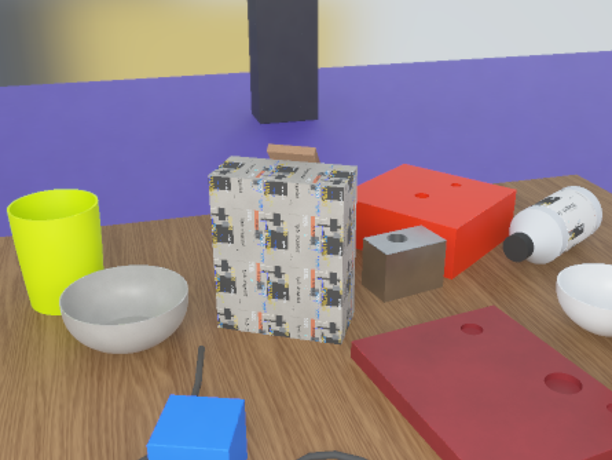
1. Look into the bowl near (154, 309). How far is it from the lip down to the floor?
~0.043 m
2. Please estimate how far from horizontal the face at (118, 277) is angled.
~83 degrees
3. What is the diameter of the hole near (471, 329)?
~0.020 m
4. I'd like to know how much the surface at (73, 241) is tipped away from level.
~88 degrees
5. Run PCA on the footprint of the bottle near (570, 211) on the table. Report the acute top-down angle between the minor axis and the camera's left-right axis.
~44 degrees
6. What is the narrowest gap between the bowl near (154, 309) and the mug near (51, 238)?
~0.013 m
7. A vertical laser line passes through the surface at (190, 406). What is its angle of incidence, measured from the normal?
~0 degrees
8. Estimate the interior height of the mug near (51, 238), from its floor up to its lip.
~0.093 m
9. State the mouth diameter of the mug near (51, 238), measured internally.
~0.079 m
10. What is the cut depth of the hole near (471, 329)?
~0.005 m
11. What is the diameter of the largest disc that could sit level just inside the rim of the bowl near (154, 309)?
~0.111 m
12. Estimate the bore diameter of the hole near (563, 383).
~0.029 m
